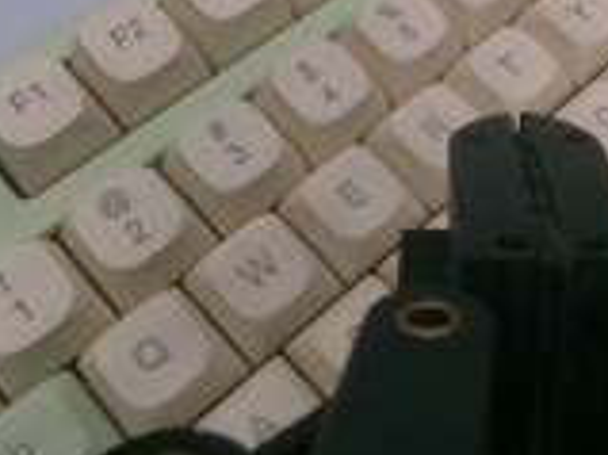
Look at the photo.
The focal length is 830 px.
[request] which of the point at (445, 307) and the point at (212, 399) does the camera see from farther away
[reply] the point at (212, 399)
[request] What's the camera's distance to the point at (212, 319)?
[reply] roughly 12.8 cm
[request] is the point at (548, 433) further away than 4 cm from cam
[reply] yes
[request] Has the point at (594, 166) got more than 4.3 cm of space between it and the camera?
[reply] yes
